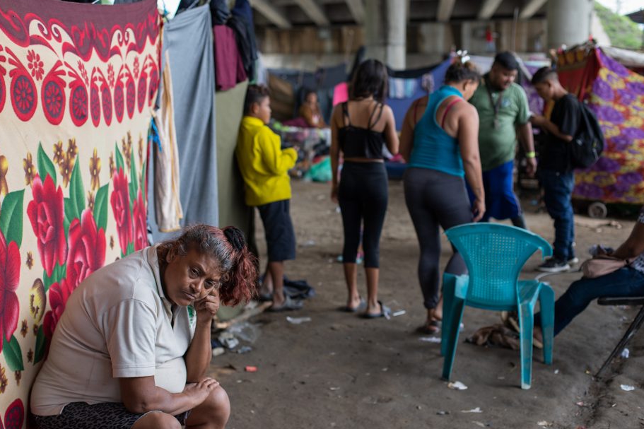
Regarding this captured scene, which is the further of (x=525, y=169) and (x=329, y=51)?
(x=329, y=51)

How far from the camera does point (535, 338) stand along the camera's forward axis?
4.26 metres

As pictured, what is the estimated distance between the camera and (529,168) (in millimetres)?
6461

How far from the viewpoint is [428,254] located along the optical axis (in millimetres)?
4482

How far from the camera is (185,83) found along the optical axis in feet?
14.1

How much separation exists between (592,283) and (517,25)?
22.8 metres

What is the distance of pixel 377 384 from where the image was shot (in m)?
3.89

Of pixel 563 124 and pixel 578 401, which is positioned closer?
pixel 578 401

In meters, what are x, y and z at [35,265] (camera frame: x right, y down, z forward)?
(-1.02, 0.18, 2.44)

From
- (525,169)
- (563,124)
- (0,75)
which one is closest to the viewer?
(0,75)

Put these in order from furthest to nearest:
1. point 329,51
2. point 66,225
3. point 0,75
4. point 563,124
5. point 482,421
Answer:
point 329,51 > point 563,124 > point 482,421 > point 66,225 > point 0,75

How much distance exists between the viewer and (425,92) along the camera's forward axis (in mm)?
13800

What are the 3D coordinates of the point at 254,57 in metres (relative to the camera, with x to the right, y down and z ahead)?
(-0.50, -1.16, 5.04)

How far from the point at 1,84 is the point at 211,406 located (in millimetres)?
1380

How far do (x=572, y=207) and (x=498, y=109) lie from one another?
11.9 feet

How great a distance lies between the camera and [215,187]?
4584mm

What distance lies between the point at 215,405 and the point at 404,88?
12.0m

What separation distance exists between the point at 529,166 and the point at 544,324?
108 inches

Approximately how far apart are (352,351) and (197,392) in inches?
76.7

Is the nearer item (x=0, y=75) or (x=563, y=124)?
(x=0, y=75)

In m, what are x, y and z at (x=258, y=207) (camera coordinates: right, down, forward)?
(-0.48, -0.05, 5.11)

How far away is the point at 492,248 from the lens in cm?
381

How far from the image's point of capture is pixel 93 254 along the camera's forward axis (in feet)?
9.49
